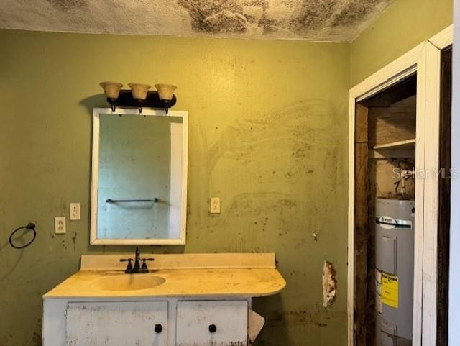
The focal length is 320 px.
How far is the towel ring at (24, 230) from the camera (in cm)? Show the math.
Edge pixels: (9, 236), (36, 236)
Physical span ≈ 17.9 cm
Span in pixels = 36 − 9 = 27 px
Distance = focal length × physical span / span in pixels = 320 × 17.9 / 27 = 212.1 cm
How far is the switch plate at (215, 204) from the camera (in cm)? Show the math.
Edge pixels: (215, 197), (215, 214)
Physical span ≈ 11.5 cm
Span in pixels = 214 − 197 = 17 px
Distance = focal length × physical span / span in pixels = 320 × 11.5 / 17 = 216.5 cm
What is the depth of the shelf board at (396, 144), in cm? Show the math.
Edge pixels: (372, 148), (415, 141)
Physical span ≈ 27.6 cm
Span in pixels = √((415 − 372)² + (148 − 141)²) = 44 px
Distance = focal length × physical span / span in pixels = 320 × 27.6 / 44 = 200.7 cm
